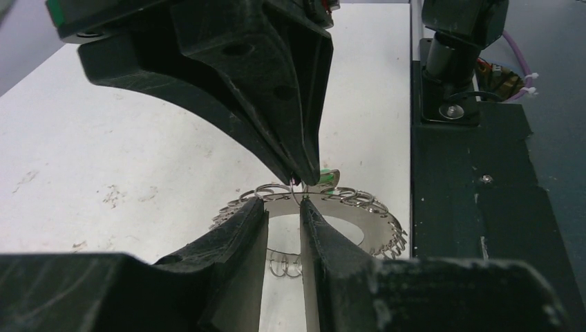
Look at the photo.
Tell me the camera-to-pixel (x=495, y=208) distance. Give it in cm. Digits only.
30.6
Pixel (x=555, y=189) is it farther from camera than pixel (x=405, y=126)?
no
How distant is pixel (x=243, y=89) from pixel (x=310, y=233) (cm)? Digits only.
5.3
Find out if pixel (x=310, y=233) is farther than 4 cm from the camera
yes
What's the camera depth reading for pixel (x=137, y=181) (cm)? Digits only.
38.0
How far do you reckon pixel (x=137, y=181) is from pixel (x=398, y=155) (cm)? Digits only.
32.9
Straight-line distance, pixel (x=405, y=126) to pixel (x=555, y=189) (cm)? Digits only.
17.1
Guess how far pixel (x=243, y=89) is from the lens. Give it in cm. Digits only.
10.3
